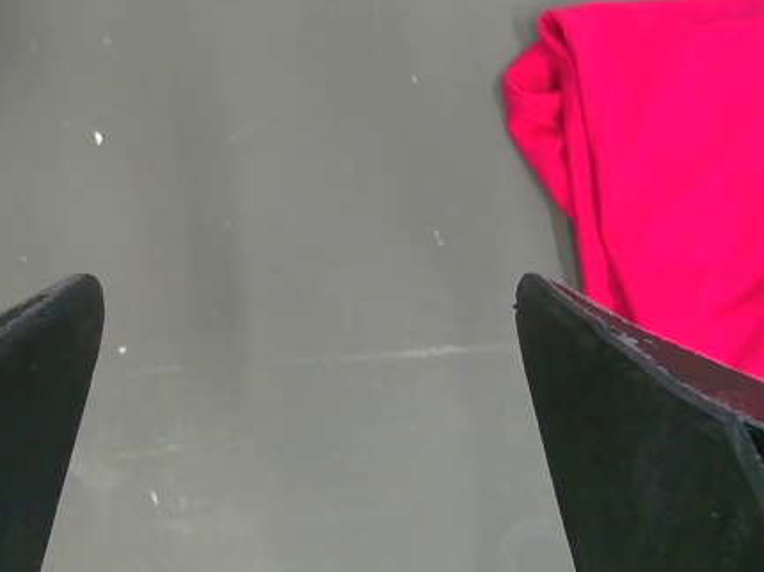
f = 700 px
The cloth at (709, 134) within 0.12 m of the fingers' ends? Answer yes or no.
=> No.
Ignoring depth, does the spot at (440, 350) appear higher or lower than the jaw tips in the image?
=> Lower.
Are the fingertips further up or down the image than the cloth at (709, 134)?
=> Down.
